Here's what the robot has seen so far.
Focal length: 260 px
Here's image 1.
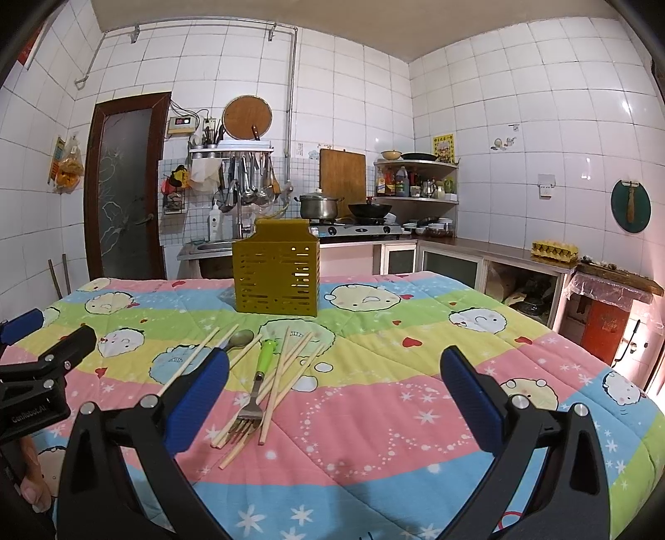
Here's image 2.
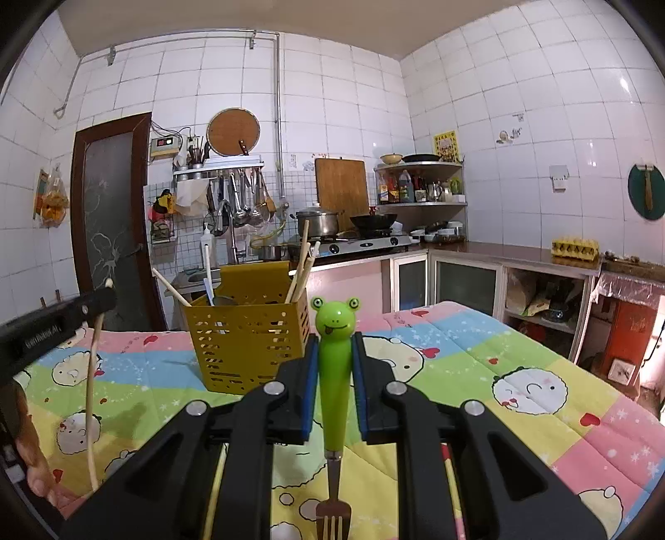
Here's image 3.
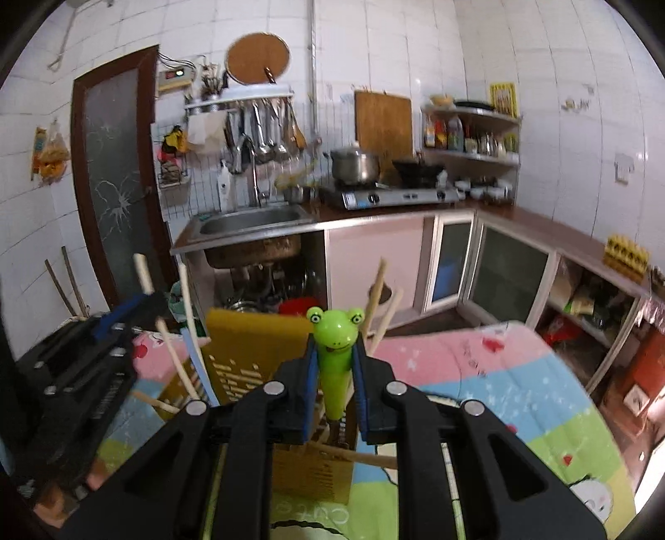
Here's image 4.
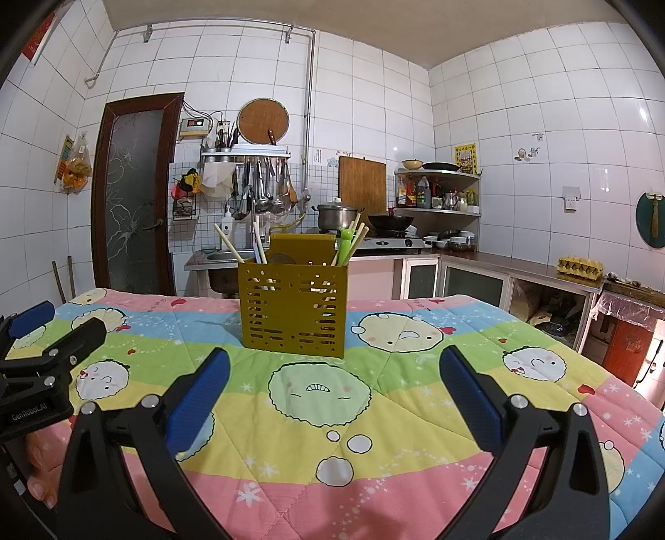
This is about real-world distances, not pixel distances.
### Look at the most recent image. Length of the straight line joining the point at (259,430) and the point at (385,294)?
Roughly 1.42 metres.

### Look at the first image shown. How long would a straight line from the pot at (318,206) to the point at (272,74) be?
Roughly 1.22 metres.

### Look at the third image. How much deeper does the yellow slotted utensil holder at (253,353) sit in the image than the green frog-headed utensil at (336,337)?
Roughly 0.08 metres.

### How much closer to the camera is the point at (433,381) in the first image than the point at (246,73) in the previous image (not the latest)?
0.79 metres.

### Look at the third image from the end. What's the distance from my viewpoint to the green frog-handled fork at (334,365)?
Roughly 0.10 metres.

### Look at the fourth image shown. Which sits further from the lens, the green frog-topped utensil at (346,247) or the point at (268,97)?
The point at (268,97).

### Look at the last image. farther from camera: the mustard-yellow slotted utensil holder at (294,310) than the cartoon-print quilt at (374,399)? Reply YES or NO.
YES.

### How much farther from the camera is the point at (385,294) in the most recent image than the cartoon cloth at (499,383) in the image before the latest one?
1.30 metres.

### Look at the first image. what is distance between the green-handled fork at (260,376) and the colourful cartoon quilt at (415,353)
Roughly 0.19 metres.

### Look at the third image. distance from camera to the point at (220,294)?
Roughly 1.48 metres.

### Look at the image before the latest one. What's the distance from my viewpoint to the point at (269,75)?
Roughly 1.08 metres.

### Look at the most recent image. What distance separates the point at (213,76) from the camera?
Roughly 1.27 metres.

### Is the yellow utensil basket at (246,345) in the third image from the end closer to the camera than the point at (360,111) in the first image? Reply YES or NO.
YES.

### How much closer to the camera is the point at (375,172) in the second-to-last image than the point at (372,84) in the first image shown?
0.77 metres.

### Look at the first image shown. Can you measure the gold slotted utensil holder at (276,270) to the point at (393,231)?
Roughly 1.42 metres.

